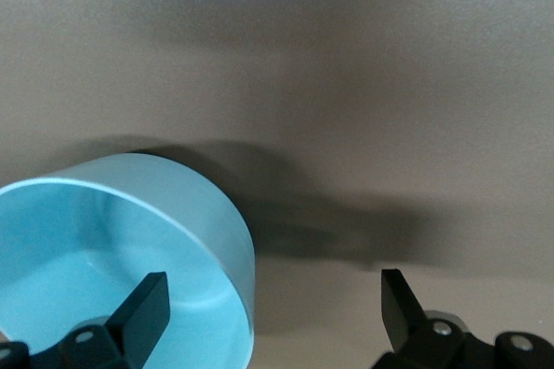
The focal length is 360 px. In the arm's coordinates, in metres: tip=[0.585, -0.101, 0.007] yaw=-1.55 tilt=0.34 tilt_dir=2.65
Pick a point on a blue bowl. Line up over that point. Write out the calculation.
Blue bowl: pixel (84, 229)
Where the gripper would land: (280, 261)
Offset right in the picture: about -0.101 m
Offset up in the picture: about 0.009 m
Picture right, in the arm's axes = (cos(yaw), sin(yaw)) = (cos(-1.55), sin(-1.55)) = (0.021, -1.000)
Picture up, in the arm's axes = (-sin(yaw), cos(yaw)) = (1.000, 0.021)
Move = offset right * picture right + offset up * picture up = -0.101 * (0.021, -1.000) + 0.009 * (1.000, 0.021) = (0.007, 0.101) m
Target = tip + move = (0.585, -0.101) + (0.007, 0.101) = (0.592, 0.000) m
Distance to move = sqrt(0.007^2 + 0.101^2) = 0.101 m
Lined up already (within 0.02 m)? 0.101 >= 0.02, so no
